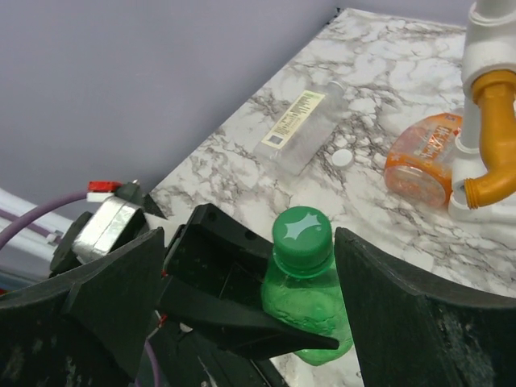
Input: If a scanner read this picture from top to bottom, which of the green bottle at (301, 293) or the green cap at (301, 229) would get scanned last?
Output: The green bottle.
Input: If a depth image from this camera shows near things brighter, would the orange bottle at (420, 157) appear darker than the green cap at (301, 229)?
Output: Yes.
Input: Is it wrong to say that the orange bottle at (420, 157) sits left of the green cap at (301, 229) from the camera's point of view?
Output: Yes.
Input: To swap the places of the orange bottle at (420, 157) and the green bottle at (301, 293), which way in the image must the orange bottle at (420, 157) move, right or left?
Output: Left.
